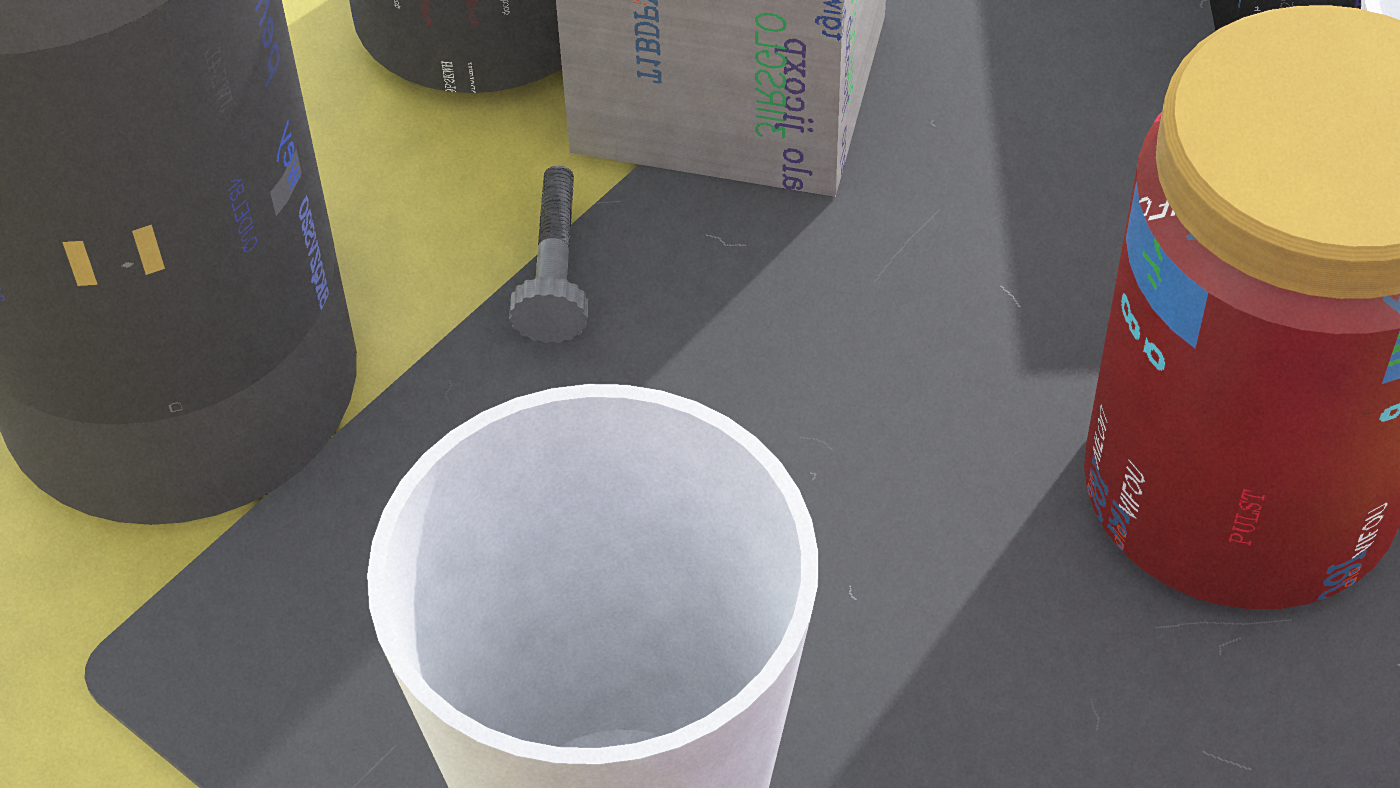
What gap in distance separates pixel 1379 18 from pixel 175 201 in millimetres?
245

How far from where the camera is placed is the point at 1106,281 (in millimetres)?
613

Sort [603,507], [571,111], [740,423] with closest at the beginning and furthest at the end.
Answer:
[603,507]
[740,423]
[571,111]

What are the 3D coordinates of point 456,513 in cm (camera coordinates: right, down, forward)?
(-4.6, 2.3, 46.2)

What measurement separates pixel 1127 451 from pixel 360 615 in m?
0.177

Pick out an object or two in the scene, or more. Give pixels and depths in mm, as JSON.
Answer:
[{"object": "bolt", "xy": [550, 291], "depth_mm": 589}]

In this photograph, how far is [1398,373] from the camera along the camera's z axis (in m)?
0.481

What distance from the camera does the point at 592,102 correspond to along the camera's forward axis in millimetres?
624

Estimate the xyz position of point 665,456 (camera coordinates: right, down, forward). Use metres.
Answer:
(-0.007, 0.012, 0.466)

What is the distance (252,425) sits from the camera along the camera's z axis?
55.8 centimetres

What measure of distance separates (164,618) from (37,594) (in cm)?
3.2

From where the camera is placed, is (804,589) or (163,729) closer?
(804,589)

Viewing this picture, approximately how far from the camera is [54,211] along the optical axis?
48.5cm

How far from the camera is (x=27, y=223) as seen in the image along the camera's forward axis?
1.601 ft

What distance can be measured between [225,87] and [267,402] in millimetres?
95

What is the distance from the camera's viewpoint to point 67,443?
0.552 m

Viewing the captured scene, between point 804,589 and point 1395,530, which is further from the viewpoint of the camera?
point 1395,530

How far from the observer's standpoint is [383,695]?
0.545 m
